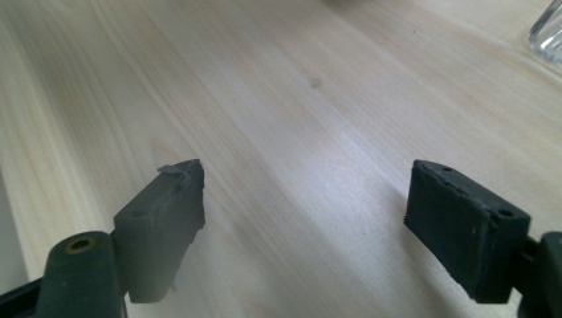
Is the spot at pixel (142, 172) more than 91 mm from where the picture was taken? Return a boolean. true
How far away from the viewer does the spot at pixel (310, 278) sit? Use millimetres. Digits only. 104
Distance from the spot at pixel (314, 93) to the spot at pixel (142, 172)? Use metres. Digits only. 0.09
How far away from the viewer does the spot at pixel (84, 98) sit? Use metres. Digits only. 0.16
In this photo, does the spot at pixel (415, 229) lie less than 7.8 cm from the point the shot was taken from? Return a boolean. false
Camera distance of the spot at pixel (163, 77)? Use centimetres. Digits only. 16
